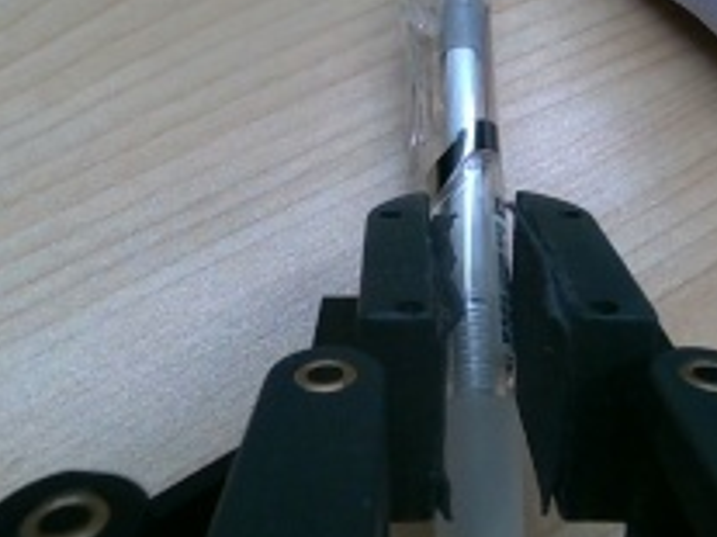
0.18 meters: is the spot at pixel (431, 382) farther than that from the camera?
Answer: No.
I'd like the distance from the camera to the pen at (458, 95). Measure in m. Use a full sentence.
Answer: The z-distance from the camera to the pen at (458, 95) is 0.109 meters.
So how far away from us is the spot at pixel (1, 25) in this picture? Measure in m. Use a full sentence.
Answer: From where the picture was taken, the spot at pixel (1, 25) is about 0.152 meters away.
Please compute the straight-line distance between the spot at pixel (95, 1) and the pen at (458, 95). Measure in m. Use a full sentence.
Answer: The pen at (458, 95) lies at a distance from the spot at pixel (95, 1) of about 0.088 meters.
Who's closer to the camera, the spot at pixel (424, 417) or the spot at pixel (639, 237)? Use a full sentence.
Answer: Measured from the camera, the closer of the spot at pixel (424, 417) and the spot at pixel (639, 237) is the spot at pixel (424, 417).
